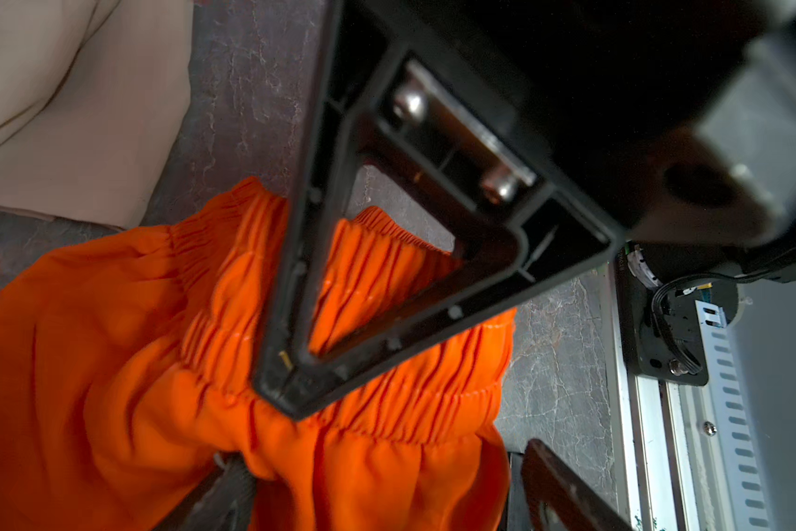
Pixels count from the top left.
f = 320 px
- the orange cloth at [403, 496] distance (gripper tips): 0.6 inches
